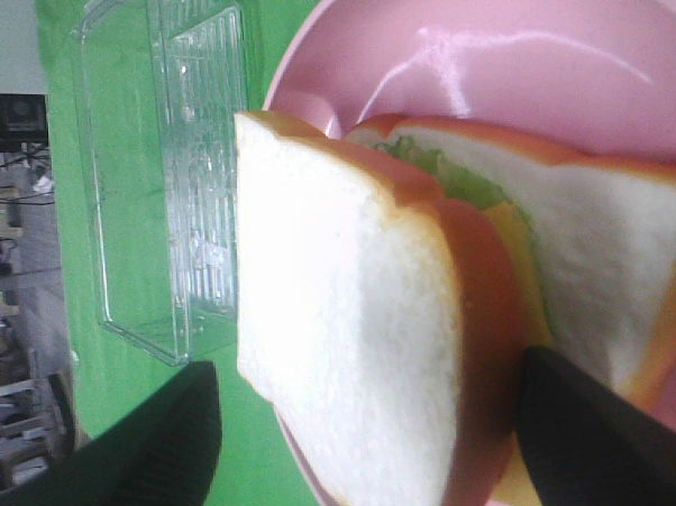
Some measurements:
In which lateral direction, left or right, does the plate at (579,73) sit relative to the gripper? Right.
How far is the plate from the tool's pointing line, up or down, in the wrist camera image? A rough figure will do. Up 6cm.
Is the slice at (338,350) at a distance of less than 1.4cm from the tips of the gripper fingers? No.
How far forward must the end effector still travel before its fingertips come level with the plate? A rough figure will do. 6cm.
